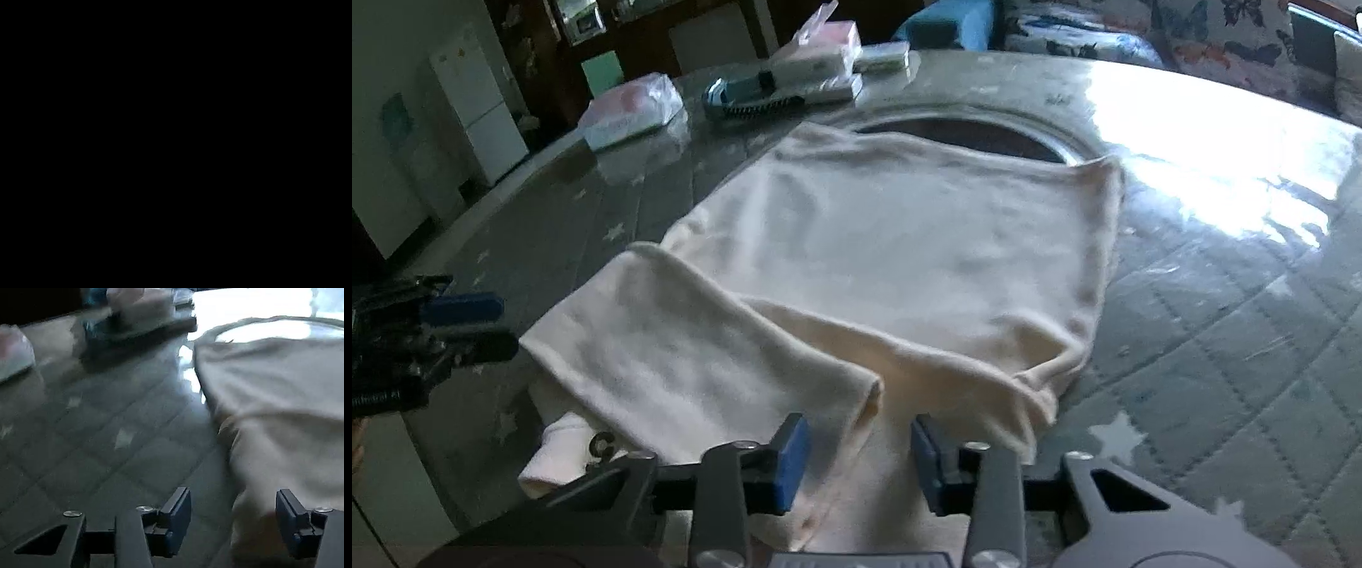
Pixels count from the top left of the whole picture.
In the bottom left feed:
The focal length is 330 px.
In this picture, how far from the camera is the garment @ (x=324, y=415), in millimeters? Roughly 241 millimeters.
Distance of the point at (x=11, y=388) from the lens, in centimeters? Depth: 41.3 centimeters.
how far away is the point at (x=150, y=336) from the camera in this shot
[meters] About 0.468 meters.
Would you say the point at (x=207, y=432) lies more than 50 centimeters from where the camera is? no
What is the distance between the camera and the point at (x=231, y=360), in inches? Around 15.1 inches.
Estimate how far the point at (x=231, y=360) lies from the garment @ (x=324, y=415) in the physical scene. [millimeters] That's roughly 167 millimeters.
